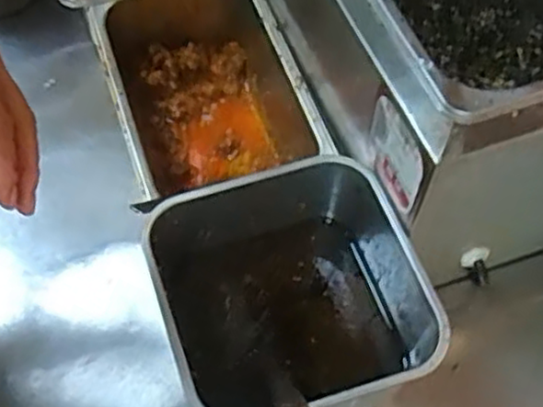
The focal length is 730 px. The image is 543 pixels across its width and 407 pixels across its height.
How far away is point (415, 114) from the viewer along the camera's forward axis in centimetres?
46.5

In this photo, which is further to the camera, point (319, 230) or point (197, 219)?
point (319, 230)

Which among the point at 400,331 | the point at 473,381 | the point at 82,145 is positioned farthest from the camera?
the point at 82,145

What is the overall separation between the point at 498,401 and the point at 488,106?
0.884 ft

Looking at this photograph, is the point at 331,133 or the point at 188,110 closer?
the point at 331,133

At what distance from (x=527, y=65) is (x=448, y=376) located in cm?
25.4

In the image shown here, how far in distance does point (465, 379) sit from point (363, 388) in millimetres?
182

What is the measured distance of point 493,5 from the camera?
1.930 ft

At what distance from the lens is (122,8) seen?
66.8 cm

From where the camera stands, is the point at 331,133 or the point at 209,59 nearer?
the point at 331,133

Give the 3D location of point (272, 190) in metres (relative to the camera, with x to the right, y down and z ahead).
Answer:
(0.000, -0.010, 0.551)

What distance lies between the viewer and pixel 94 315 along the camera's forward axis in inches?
24.83

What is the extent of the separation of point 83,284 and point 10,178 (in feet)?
1.018

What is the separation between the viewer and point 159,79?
0.709 meters

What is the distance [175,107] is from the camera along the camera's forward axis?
0.716 metres

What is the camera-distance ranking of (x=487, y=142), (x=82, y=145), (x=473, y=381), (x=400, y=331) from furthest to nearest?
(x=82, y=145)
(x=473, y=381)
(x=400, y=331)
(x=487, y=142)

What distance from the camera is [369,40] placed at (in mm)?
506

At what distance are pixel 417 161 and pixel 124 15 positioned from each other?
0.334 meters

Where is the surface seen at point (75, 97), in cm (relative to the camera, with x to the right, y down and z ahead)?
(-19.8, -10.7, 72.6)

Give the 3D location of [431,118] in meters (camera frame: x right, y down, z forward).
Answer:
(0.098, -0.052, 0.462)

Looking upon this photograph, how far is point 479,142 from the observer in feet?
1.479

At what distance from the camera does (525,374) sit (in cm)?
62.3

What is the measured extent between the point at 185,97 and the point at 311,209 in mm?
205
